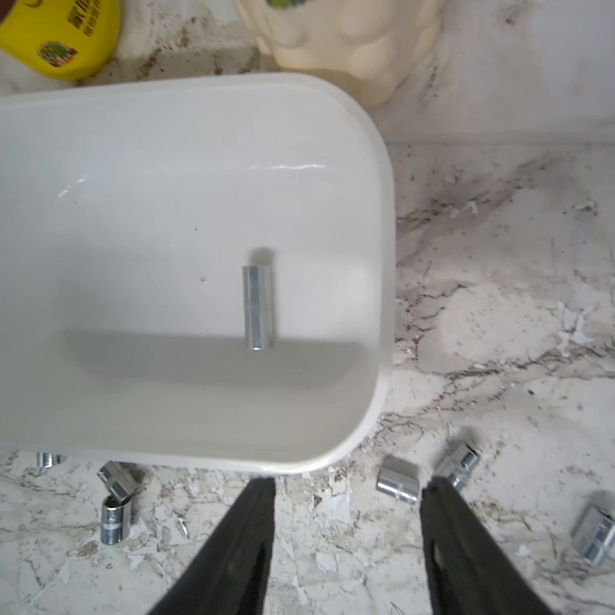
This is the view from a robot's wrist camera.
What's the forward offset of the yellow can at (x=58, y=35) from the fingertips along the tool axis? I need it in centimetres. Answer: 15.5
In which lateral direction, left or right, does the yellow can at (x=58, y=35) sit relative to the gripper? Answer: left
